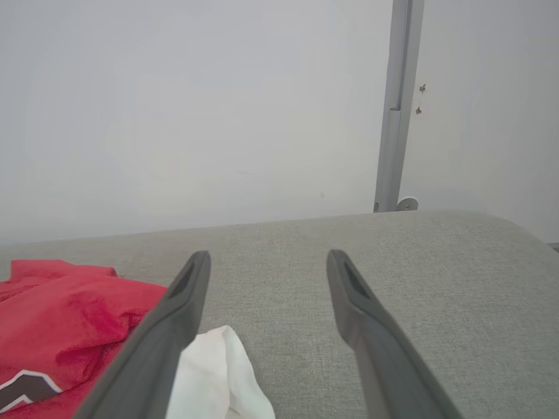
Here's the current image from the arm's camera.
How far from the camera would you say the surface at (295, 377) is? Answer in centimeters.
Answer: 21.5 centimeters.
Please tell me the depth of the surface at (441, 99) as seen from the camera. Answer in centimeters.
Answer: 52.8 centimeters.
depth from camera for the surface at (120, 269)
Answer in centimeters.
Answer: 33.7 centimeters.
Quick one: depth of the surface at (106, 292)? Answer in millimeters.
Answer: 217 millimeters.
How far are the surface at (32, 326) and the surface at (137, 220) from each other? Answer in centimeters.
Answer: 41.0 centimeters.
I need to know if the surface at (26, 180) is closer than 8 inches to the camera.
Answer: No.
